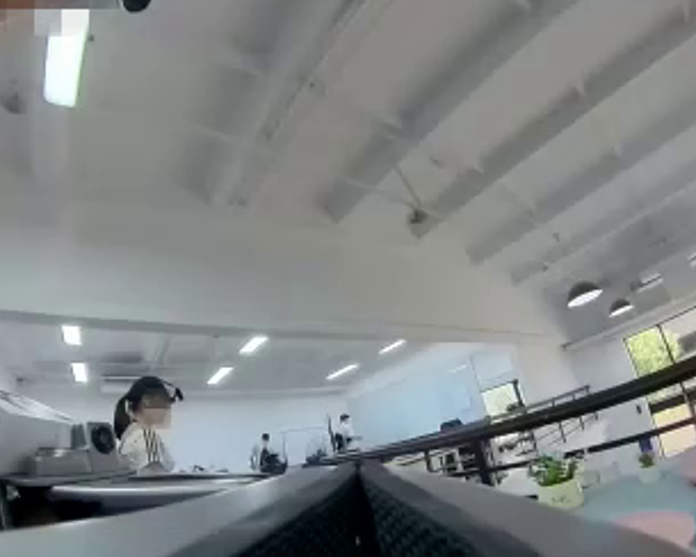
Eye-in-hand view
Looking through the camera, point (110, 74) is about 1.94 meters away.
Point (322, 332) sits 3.25 meters from the camera.
From point (110, 74) to point (386, 245) it is 3.35 meters.
